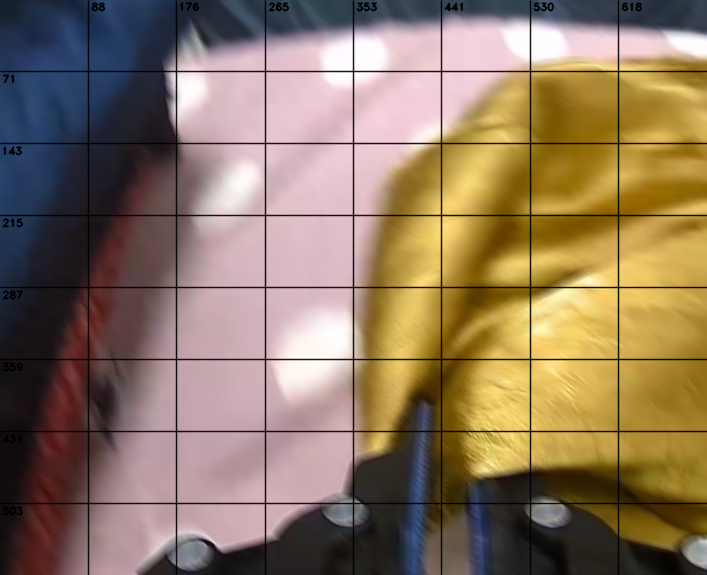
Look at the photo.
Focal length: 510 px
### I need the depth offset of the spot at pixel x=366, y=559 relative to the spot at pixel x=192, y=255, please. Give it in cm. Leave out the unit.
-39.8

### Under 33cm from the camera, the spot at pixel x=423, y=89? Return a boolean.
False

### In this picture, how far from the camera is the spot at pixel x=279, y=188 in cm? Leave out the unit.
47.3

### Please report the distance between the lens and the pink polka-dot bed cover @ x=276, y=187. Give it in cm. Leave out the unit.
47.3

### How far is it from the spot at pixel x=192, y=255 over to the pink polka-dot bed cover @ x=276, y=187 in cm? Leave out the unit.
10.3

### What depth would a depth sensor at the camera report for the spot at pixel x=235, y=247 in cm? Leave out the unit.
46.1

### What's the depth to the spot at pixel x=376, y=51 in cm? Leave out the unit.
52.0

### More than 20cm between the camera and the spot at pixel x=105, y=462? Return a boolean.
True

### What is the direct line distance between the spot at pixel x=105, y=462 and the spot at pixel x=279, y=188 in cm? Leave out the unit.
30.0

